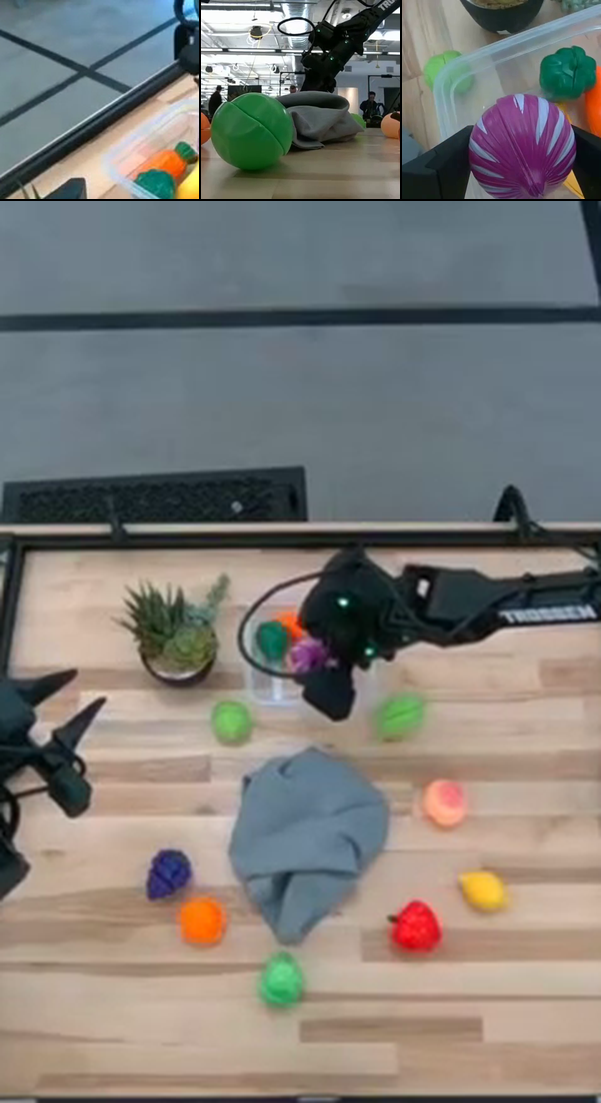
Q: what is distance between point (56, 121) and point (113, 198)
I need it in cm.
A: They're about 162 centimeters apart.
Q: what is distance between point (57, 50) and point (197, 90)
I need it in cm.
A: They're about 219 centimeters apart.
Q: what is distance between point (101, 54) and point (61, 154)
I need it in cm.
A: They're about 210 centimeters apart.
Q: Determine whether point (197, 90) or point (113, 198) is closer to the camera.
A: point (113, 198)
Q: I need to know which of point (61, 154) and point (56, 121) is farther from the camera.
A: Point (56, 121) is further.
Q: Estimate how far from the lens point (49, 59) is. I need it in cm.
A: 270 centimeters from the camera.
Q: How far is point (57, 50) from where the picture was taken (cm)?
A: 279 centimeters or so.
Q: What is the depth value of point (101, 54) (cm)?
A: Depth: 264 centimeters.
